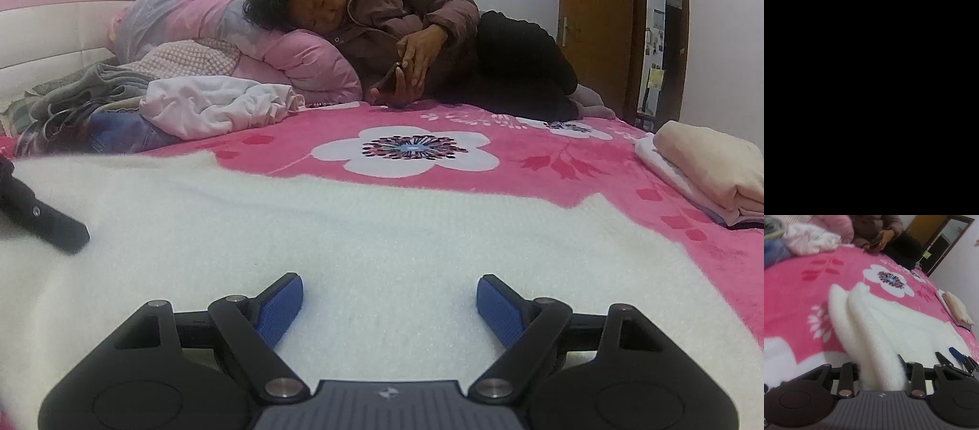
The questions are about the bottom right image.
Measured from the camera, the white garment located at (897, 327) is 24.0 centimetres away.
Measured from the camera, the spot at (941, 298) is 68.4 centimetres away.
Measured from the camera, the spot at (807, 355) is 14.6 centimetres away.
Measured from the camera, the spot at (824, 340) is 17.5 centimetres away.
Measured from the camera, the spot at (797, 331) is 15.8 centimetres away.
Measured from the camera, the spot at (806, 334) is 16.4 centimetres away.
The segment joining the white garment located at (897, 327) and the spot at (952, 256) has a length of 217.9 centimetres.
